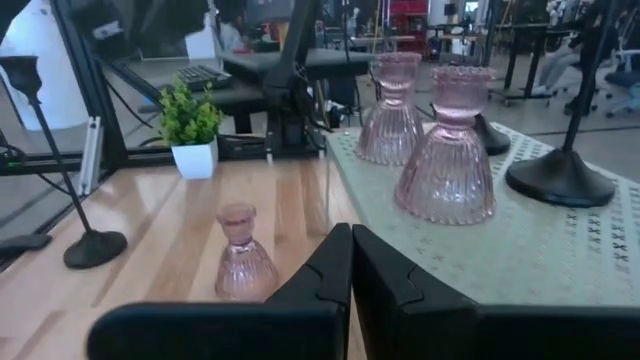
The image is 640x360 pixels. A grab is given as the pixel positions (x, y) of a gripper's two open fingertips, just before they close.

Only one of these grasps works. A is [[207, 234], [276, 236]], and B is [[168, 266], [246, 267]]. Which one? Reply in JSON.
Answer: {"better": "A", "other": "misses"}

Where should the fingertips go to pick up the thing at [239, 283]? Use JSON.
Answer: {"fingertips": [[201, 238], [277, 242]]}

